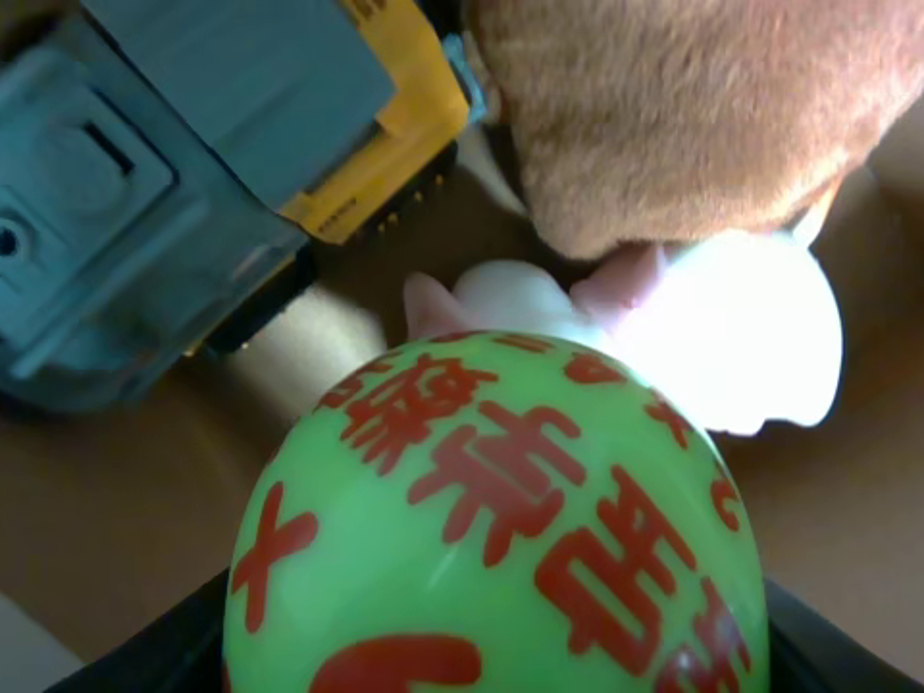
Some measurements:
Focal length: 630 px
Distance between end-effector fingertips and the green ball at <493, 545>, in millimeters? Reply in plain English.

From the end effector fingertips to the green ball at <493, 545> it is 38 mm.

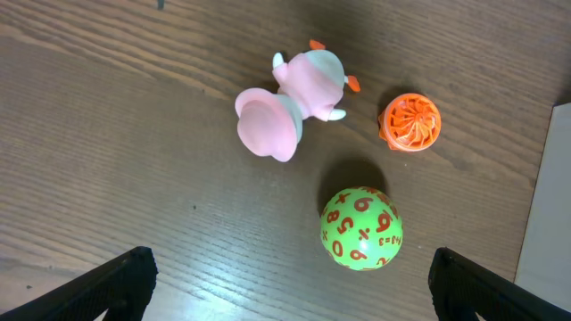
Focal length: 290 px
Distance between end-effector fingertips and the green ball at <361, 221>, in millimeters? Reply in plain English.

From the end effector fingertips to the green ball at <361, 221> it is 127 mm.

